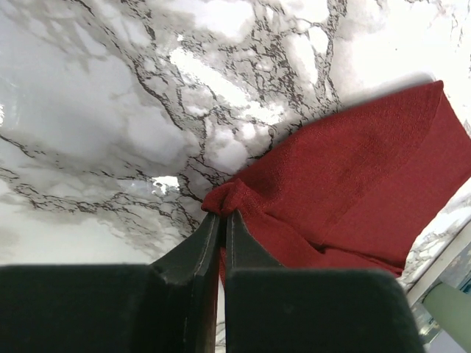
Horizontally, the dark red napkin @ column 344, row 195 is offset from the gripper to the right.
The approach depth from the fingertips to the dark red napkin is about 6 centimetres.
